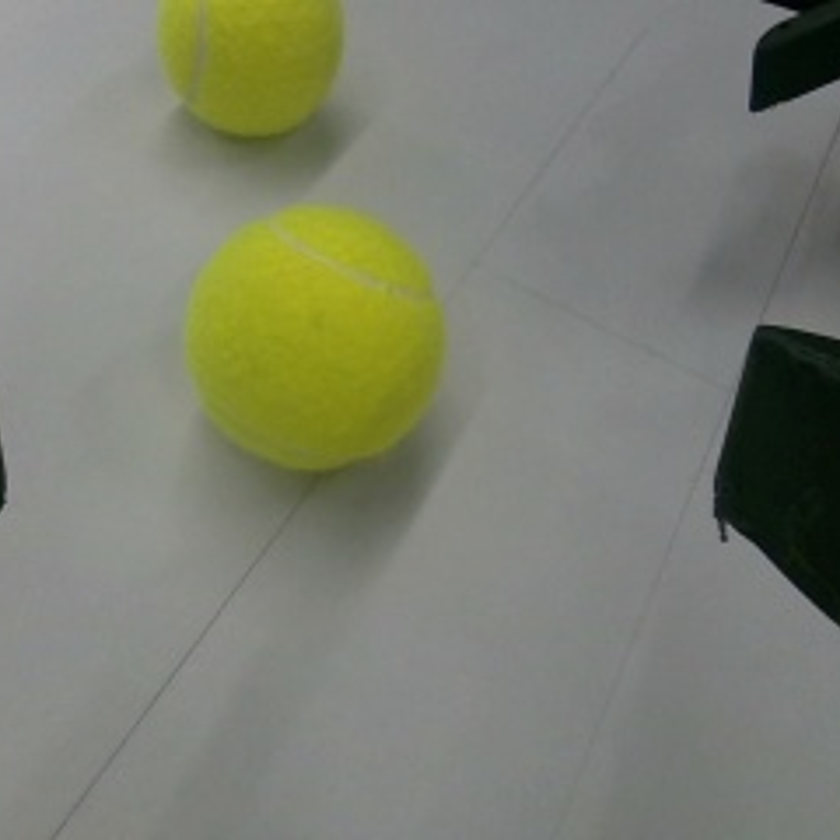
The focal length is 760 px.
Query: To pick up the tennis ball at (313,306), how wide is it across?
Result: Just about 6.1 centimetres.
